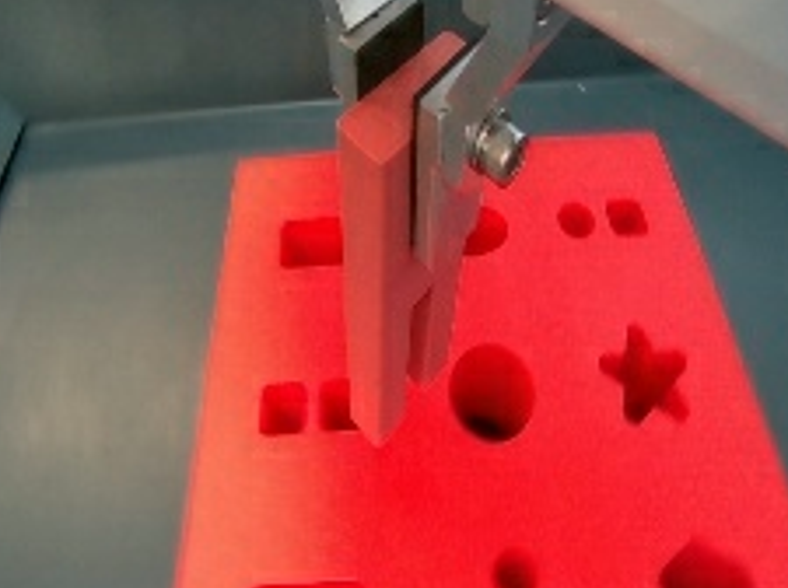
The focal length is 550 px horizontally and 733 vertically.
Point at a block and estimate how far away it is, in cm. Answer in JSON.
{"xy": [583, 540], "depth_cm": 19.8}
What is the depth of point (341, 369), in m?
0.234
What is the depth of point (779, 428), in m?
0.269
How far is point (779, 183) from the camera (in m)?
0.344
